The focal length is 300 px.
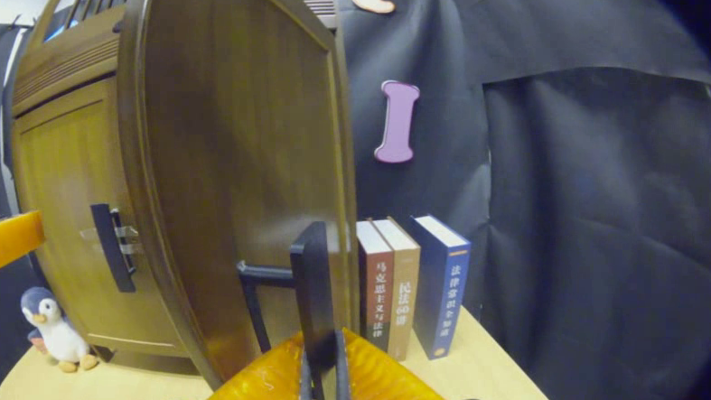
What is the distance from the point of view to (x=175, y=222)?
0.327ft

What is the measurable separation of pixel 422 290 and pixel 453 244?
0.165 m

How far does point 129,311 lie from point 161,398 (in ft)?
0.785

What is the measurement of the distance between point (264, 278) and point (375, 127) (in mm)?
971

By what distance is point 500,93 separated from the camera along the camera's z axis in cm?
88.3

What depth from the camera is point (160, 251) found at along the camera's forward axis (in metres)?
0.092

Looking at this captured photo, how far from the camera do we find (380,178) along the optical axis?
1087mm

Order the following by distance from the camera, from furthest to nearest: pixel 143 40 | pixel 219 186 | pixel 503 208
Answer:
pixel 503 208 → pixel 219 186 → pixel 143 40

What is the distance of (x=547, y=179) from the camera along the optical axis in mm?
737

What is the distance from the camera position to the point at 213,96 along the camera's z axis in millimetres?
118

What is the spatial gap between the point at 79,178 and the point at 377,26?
109.8cm

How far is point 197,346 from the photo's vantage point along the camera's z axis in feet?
0.339

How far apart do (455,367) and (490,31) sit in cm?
115.2

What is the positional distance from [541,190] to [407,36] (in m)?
0.803

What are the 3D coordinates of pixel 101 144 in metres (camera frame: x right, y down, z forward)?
(-0.341, -0.097, 0.278)

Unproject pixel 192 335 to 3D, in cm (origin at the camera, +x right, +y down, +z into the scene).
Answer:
(-7.2, 6.9, 10.2)

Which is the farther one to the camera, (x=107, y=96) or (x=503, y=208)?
(x=503, y=208)

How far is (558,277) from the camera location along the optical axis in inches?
27.34

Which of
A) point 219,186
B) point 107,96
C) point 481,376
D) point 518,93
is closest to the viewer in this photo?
point 219,186

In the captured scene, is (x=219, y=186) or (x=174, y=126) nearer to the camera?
(x=174, y=126)

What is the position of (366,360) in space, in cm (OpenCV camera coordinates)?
(0.6, 7.5, 10.4)

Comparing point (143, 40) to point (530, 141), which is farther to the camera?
point (530, 141)

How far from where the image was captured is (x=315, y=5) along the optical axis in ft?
0.995
